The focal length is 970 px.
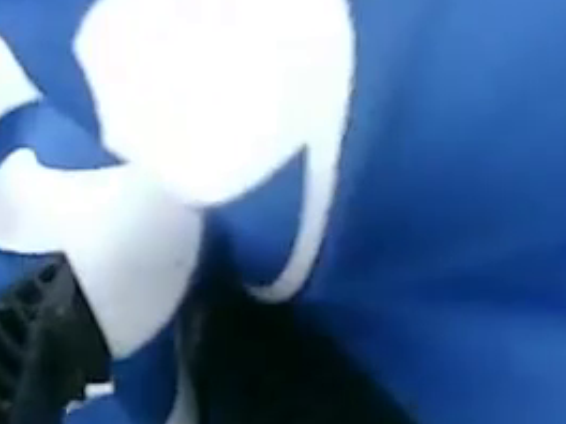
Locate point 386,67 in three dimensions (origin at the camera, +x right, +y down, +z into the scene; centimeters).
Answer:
(1.1, -1.5, 10.4)

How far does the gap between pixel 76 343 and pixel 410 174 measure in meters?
0.044

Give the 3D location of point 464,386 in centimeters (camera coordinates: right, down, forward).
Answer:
(2.3, 2.3, 13.2)

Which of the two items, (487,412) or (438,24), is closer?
(438,24)

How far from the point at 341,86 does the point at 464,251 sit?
2.7cm

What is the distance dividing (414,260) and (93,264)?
3.9 centimetres

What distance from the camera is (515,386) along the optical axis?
0.431ft

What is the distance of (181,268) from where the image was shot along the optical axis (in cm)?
11.9

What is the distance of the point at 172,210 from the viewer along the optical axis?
0.115 m

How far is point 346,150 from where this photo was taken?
0.358 feet

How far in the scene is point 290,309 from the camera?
0.123 m

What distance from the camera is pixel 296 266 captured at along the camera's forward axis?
0.119 meters

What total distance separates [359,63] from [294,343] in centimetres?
3.3

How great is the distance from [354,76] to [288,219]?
0.065 feet

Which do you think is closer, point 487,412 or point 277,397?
point 277,397

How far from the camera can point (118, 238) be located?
0.385 ft

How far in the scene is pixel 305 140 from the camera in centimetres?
10.9

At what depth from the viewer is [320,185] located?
0.112 meters

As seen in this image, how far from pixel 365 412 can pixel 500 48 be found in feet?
0.131

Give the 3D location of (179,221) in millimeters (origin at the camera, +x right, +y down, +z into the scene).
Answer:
(-12, 1, 115)
